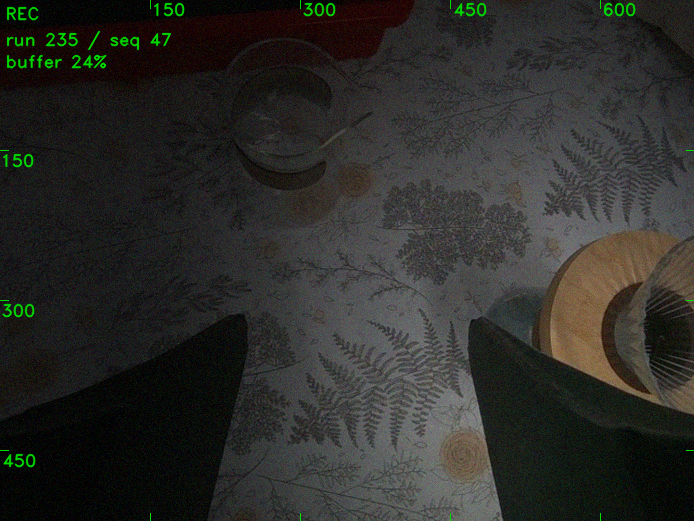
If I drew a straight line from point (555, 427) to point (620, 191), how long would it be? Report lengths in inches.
16.0
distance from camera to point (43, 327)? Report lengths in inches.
13.8
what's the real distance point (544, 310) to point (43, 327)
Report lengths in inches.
13.7
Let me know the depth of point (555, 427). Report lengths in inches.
3.2
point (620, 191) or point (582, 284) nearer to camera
point (582, 284)
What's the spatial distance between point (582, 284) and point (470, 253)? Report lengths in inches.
5.9
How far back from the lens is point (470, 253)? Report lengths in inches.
15.4
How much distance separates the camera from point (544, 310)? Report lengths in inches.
9.7
